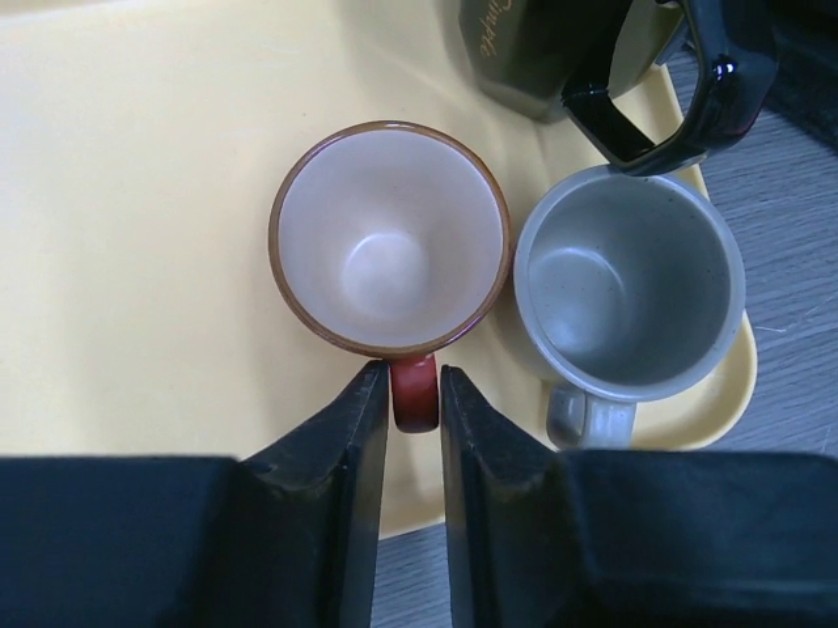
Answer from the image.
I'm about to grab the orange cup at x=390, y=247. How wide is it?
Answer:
About 6.1cm.
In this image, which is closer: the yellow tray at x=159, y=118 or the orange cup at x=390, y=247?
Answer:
The orange cup.
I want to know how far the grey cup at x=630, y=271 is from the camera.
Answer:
About 18.0cm.
